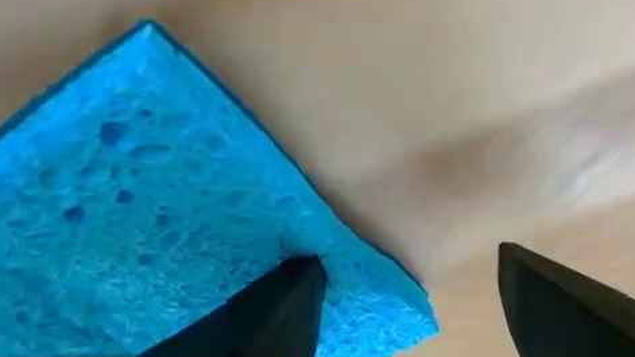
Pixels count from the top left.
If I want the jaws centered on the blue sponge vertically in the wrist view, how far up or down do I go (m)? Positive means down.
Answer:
-0.026
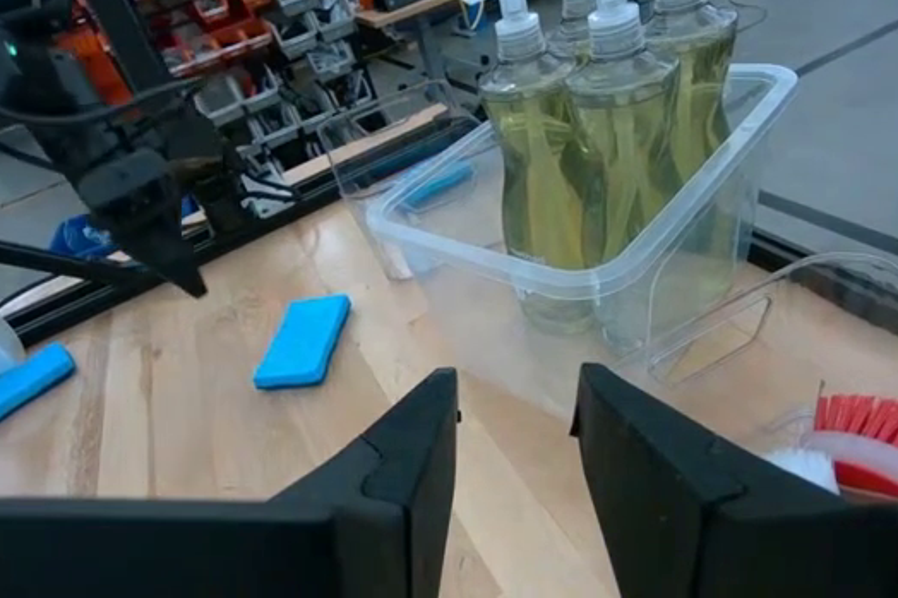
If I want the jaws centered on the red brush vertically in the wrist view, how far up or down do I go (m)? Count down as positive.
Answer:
0.106
